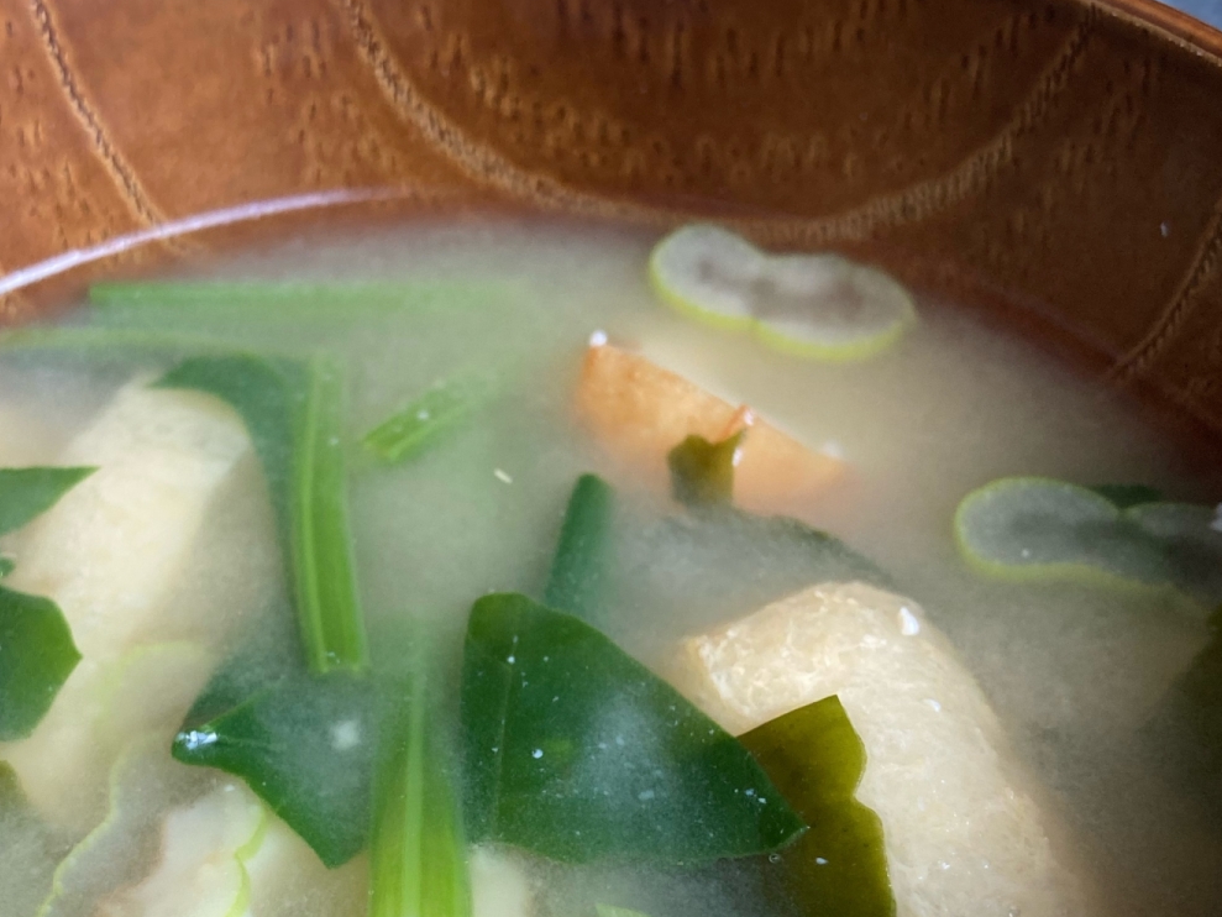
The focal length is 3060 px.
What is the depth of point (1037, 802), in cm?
21.4
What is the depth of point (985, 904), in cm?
20.6
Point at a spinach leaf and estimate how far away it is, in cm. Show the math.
Location: (598, 750)
Edges: (465, 669), (776, 849)
Size in pixels = sqrt((776 - 465)**2 + (849 - 669)**2) = 359 px
True size ~ 2.5 cm
Distance = focal length * true size / size in pixels = 3060 * 2.5 / 359 = 21.3 cm
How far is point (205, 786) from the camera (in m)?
0.215
